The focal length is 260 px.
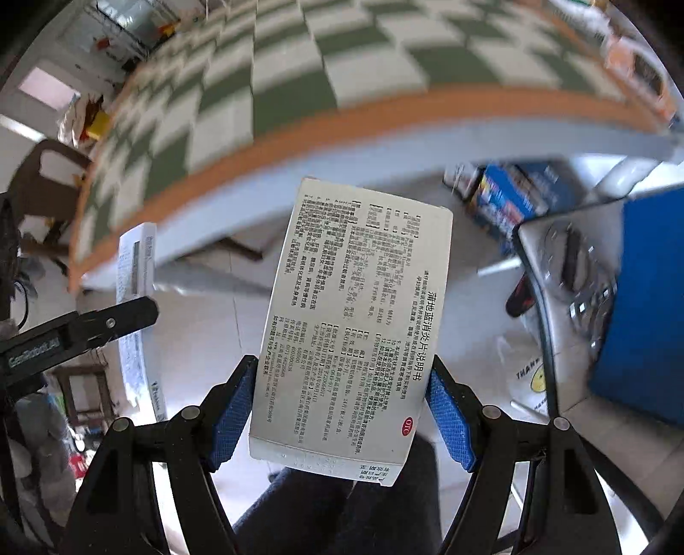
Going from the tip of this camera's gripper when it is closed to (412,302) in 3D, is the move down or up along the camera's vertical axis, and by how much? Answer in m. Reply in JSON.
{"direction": "up", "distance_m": 0.031}

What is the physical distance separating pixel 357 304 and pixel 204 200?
6.06 inches

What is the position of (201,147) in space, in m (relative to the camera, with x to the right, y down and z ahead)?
(-0.116, -0.122, 0.179)

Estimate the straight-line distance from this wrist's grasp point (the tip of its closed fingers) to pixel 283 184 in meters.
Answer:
0.141

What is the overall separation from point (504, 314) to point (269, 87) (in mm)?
861

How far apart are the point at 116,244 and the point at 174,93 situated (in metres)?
0.208

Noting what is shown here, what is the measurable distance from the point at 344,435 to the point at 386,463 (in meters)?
0.025

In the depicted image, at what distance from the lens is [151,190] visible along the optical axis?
0.627 ft

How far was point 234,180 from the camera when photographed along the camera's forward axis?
16.7 cm

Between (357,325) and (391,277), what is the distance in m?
0.025

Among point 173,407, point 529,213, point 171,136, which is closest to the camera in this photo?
point 171,136

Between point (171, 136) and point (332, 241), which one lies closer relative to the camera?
point (332, 241)

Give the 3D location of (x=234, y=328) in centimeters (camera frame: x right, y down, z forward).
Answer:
(-40.0, 15.1, 96.7)

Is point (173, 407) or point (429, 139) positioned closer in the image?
point (429, 139)

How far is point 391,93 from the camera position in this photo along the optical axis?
143 mm

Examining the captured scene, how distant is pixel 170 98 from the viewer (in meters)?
0.219

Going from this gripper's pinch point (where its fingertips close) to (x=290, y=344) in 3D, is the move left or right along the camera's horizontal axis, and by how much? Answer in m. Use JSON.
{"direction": "left", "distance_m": 0.021}

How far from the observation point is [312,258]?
113 millimetres

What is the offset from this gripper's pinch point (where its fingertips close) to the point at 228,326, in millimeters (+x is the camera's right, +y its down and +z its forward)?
(-432, 110, 846)

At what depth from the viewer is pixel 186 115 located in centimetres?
19.7

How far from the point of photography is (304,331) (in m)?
0.109

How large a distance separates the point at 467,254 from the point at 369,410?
81.3 cm

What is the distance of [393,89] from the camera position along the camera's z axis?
14.3 centimetres

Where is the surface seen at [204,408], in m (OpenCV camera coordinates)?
(-0.045, 0.040, 0.074)

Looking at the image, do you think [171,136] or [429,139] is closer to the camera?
[429,139]

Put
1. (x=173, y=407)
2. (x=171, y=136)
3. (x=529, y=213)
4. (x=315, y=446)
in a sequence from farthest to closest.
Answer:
(x=173, y=407) → (x=529, y=213) → (x=171, y=136) → (x=315, y=446)

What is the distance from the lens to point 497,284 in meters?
0.749
